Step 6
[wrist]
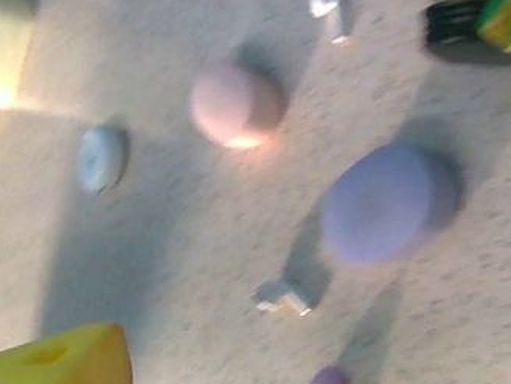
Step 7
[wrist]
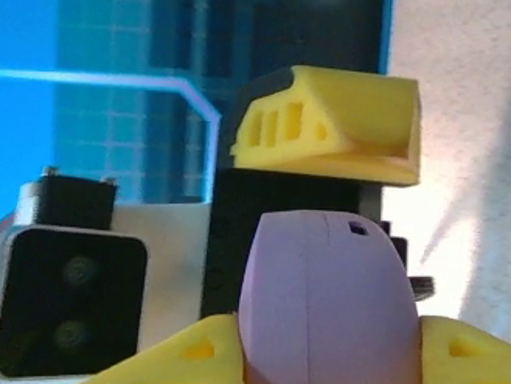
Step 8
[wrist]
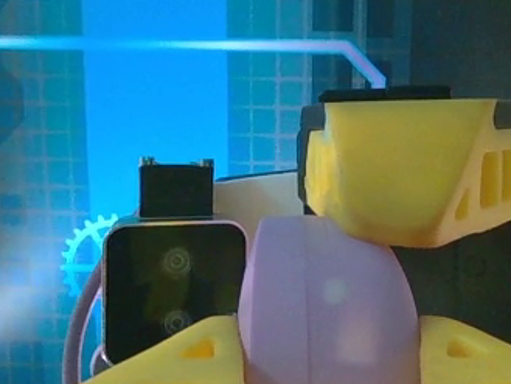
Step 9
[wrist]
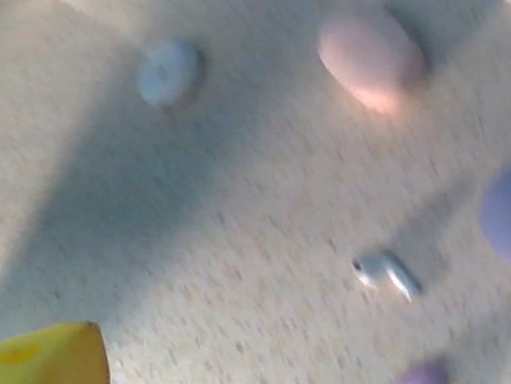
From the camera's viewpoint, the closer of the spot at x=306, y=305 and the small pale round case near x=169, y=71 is the spot at x=306, y=305.
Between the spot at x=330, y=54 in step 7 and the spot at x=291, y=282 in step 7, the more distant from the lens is the spot at x=330, y=54 in step 7.
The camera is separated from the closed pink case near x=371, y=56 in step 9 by 11.2in.
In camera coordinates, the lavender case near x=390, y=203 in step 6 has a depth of 9.2in.
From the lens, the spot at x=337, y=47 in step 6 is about 11.7in away.
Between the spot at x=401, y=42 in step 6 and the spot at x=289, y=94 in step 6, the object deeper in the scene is the spot at x=289, y=94 in step 6.
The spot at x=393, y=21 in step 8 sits 29.4in from the camera.
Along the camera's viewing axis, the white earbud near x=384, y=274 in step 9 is 10.7in out.
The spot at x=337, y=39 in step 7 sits 31.1in from the camera.
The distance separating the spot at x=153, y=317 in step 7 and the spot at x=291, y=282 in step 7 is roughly 5.1in.
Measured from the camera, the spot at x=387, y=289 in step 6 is 10.4in away.
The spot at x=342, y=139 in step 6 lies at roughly 11.5in from the camera.
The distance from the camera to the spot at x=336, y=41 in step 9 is 11.9in.
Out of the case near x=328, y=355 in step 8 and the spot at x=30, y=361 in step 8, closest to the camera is the case near x=328, y=355 in step 8.
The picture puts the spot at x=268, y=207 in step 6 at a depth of 13.0in.
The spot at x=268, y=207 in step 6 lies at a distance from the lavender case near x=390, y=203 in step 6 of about 4.2in.
